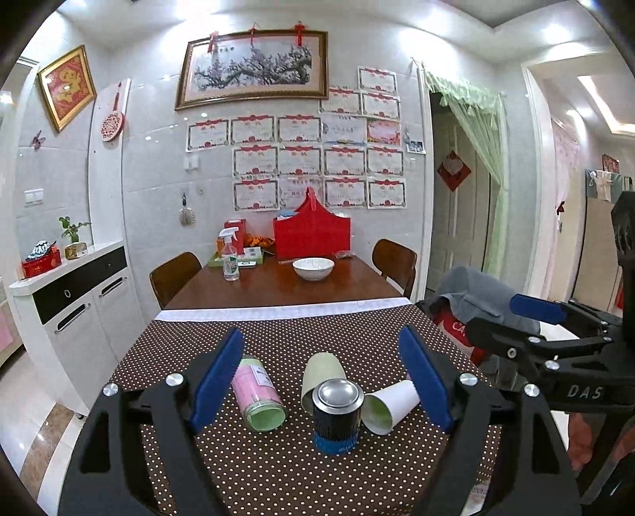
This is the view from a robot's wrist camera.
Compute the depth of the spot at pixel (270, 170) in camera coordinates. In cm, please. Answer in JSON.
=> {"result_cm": 132.7}
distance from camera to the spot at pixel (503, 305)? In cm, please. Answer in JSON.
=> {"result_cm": 60.0}
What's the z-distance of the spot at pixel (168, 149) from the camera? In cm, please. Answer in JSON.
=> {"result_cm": 117.3}
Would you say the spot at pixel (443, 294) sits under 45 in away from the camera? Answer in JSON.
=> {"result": true}
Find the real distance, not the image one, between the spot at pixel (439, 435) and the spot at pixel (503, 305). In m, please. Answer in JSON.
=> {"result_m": 0.526}
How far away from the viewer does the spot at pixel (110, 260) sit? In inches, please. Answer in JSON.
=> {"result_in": 43.4}
